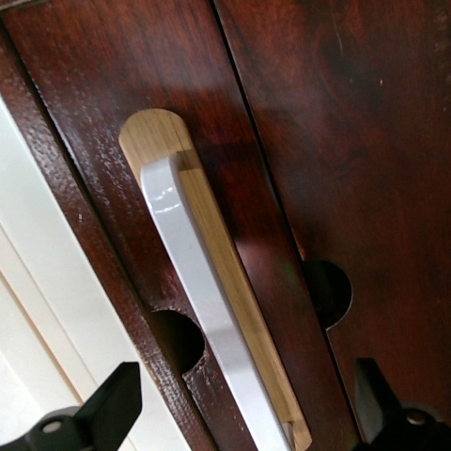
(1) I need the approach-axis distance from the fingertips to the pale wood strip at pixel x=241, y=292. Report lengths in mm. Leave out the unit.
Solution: 22
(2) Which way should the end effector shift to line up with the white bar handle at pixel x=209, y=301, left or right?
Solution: left
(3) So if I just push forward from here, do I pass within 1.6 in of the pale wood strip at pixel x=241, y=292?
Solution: Yes.
